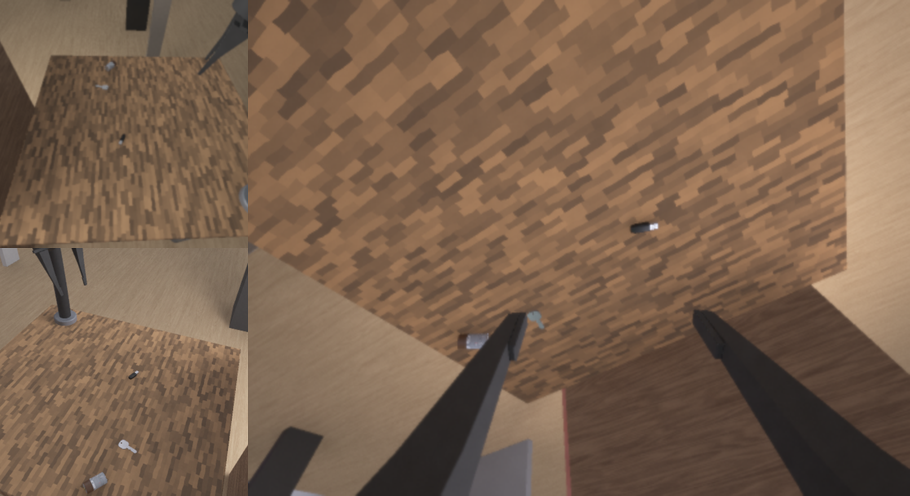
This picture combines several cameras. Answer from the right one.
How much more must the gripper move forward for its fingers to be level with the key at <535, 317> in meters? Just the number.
0.342
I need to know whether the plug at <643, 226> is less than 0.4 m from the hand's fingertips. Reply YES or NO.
YES
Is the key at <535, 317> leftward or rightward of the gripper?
left
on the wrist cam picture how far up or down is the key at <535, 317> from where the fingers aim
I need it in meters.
down 0.224
